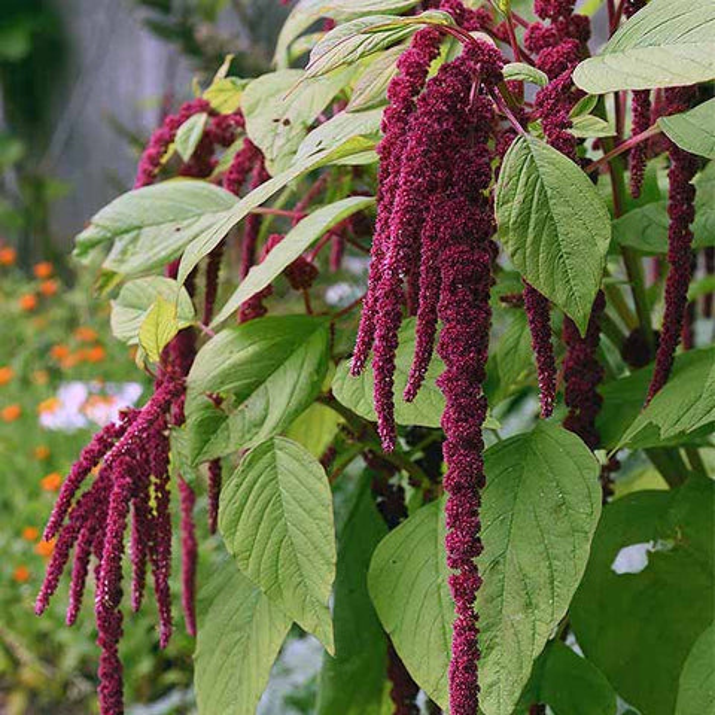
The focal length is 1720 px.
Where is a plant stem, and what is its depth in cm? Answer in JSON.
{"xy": [623, 148], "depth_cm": 118.1}
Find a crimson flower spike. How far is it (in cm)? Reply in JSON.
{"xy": [389, 170], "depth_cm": 109.0}
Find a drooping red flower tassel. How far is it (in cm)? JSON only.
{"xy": [677, 246], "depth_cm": 115.4}
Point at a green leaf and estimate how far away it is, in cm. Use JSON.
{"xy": [283, 531], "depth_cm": 121.1}
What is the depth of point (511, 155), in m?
1.058
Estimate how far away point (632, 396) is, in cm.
130.9
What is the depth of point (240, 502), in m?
1.223
